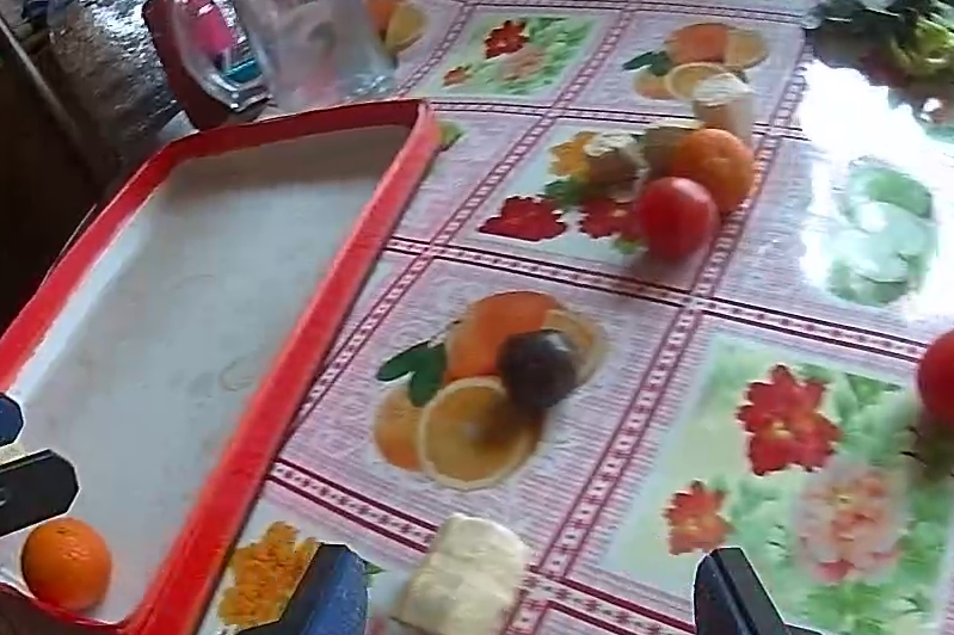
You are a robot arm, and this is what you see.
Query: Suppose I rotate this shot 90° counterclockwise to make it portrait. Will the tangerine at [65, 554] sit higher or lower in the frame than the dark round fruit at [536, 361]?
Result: Lower.
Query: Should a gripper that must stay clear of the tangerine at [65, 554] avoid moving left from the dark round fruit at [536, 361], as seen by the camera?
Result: Yes.
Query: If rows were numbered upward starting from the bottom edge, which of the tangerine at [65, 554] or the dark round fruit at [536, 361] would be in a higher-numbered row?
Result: The dark round fruit.
